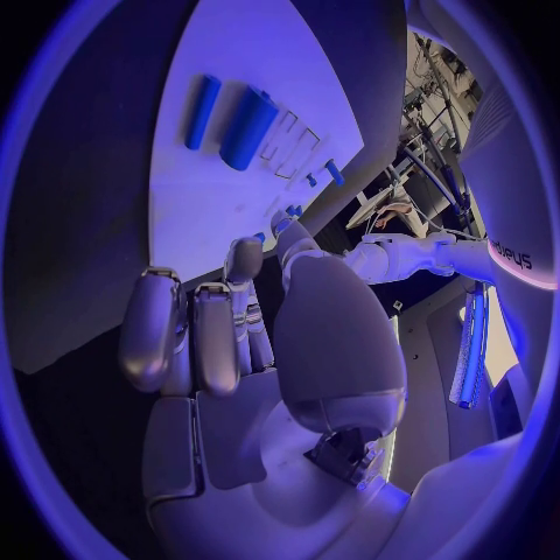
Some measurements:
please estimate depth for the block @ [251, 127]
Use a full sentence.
The block @ [251, 127] is at a depth of 4.1 in.
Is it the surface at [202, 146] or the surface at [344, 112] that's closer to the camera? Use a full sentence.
Between the surface at [344, 112] and the surface at [202, 146], the nearer to the camera turns out to be the surface at [202, 146].
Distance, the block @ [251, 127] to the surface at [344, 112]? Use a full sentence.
In the real scene, the block @ [251, 127] and the surface at [344, 112] are separated by 6.8 in, point to point.
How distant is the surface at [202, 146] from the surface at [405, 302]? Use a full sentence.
The surface at [405, 302] and the surface at [202, 146] are 145.4 in apart.
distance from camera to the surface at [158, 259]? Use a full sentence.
Relative to the camera, the surface at [158, 259] sits at a depth of 7.9 in.
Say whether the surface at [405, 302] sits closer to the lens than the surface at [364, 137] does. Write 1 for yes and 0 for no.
0
